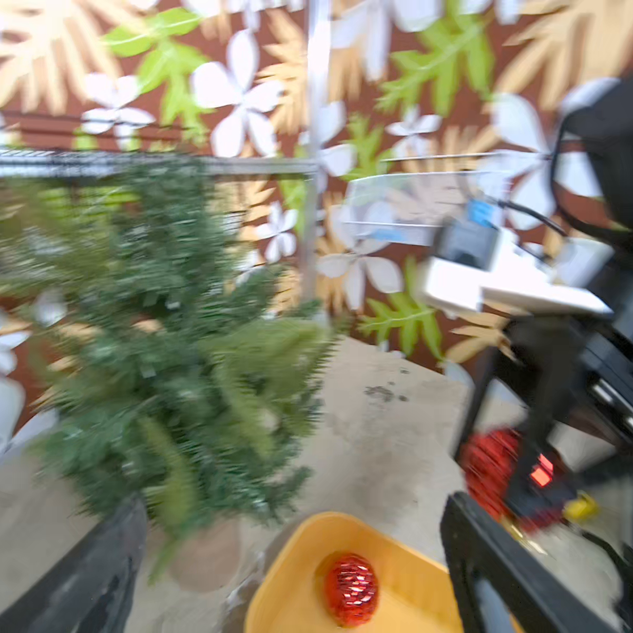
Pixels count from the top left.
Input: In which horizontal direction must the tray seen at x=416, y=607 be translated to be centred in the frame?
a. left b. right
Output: a
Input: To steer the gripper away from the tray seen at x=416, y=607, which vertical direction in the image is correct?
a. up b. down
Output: a
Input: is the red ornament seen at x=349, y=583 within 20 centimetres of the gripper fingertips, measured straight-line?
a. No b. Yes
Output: a
